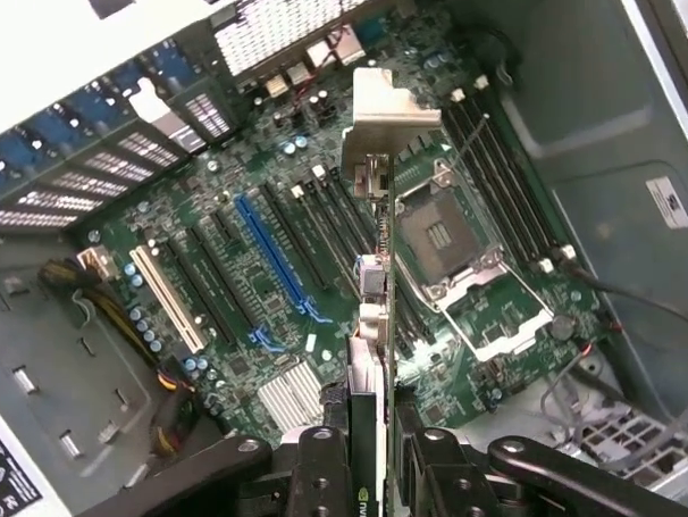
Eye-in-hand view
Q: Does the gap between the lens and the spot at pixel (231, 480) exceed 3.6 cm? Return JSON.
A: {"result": true}
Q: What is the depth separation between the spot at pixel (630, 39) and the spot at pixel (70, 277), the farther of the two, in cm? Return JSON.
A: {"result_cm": 5.1}
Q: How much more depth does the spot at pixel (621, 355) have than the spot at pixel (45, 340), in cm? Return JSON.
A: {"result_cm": 13.0}
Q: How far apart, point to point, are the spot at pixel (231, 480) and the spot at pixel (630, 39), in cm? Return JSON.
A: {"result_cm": 25.0}
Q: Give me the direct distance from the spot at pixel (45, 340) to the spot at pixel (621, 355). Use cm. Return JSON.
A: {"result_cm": 42.1}
